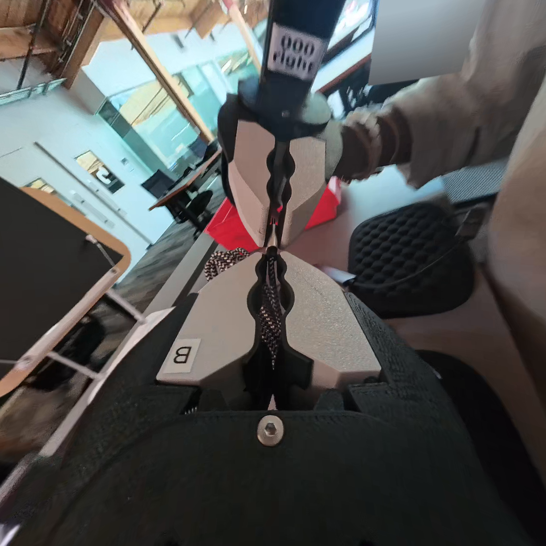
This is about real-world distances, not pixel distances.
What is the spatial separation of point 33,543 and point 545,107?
288mm

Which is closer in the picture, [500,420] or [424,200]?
[500,420]

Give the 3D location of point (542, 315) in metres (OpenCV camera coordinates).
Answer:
(0.210, 0.033, 0.179)

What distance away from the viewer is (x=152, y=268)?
379.2 centimetres

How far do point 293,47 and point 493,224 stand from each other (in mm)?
222

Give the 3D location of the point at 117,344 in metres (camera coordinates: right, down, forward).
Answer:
(-1.671, 0.771, 2.468)

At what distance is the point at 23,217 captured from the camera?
426 millimetres

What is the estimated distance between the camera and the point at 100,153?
15.043ft

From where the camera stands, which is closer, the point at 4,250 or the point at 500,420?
the point at 500,420

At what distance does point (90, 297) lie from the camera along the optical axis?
0.44m

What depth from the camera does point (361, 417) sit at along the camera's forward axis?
0.05 m

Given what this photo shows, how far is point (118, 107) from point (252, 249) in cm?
591.6

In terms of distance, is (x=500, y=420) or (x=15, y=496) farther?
(x=15, y=496)

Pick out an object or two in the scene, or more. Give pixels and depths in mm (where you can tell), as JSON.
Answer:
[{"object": "black quilted pouch", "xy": [407, 260], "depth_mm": 270}, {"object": "black-and-white braided usb-c cable", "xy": [270, 310]}]

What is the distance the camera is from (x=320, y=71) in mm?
2045

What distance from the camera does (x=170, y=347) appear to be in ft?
0.24

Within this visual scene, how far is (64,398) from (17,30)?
5215 millimetres

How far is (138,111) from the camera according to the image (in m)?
4.74
